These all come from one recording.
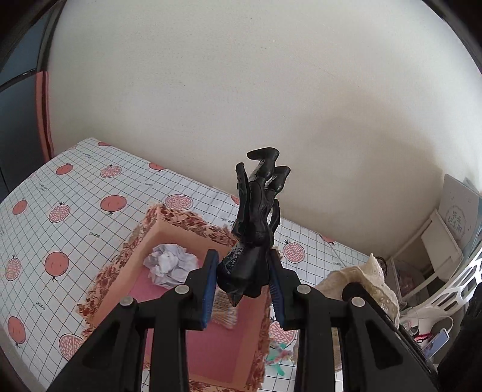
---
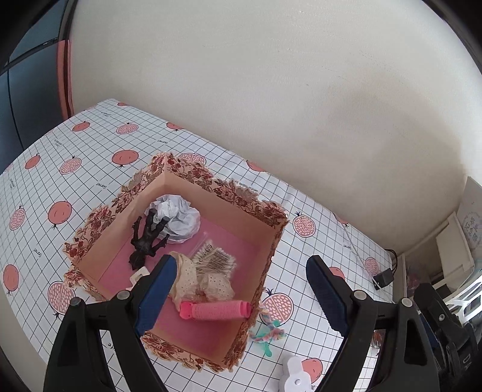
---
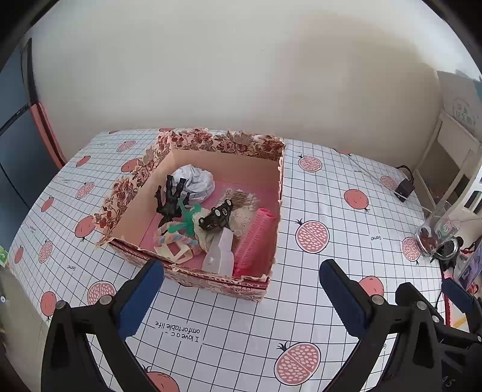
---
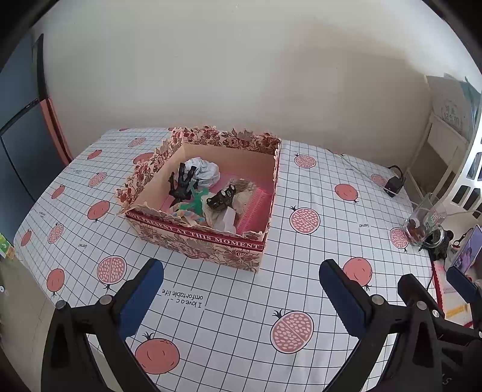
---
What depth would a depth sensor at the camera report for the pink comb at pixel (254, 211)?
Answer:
10.4 inches
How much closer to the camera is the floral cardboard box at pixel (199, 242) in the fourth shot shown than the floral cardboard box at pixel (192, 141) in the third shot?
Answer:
3.4 inches
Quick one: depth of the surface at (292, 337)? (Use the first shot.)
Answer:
11.3 inches
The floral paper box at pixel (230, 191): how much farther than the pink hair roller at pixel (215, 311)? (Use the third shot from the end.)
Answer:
3.6 inches
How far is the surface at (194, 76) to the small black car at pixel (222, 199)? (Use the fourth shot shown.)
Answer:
20.7 inches
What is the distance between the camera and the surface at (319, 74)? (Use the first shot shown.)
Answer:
12.9 inches
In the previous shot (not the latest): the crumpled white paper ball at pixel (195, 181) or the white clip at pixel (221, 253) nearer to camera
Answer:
the white clip
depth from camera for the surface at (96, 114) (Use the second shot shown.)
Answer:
18.2 inches
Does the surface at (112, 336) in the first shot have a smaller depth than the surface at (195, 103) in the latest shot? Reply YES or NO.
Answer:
YES
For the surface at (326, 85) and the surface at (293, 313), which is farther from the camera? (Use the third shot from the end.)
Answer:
the surface at (326, 85)
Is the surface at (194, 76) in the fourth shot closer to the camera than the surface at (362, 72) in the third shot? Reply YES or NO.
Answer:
NO
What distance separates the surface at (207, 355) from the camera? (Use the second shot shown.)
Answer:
8.2 inches
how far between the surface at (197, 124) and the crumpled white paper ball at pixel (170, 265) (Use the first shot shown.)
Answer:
16.0 inches
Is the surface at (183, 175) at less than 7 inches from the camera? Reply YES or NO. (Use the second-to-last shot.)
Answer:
NO
